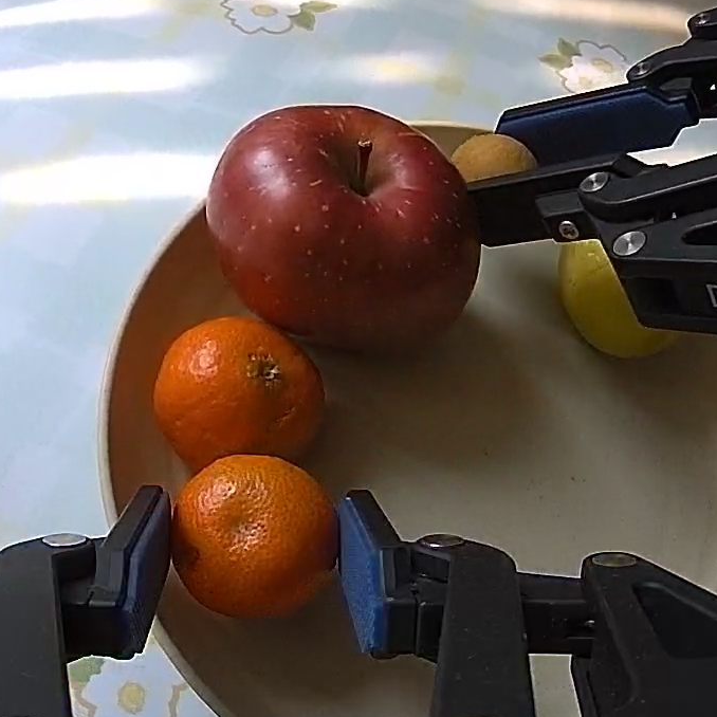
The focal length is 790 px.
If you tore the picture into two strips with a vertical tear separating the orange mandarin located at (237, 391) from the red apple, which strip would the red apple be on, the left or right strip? right
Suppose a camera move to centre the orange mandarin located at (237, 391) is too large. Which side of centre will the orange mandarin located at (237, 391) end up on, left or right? right
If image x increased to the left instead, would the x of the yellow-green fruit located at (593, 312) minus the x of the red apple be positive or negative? negative
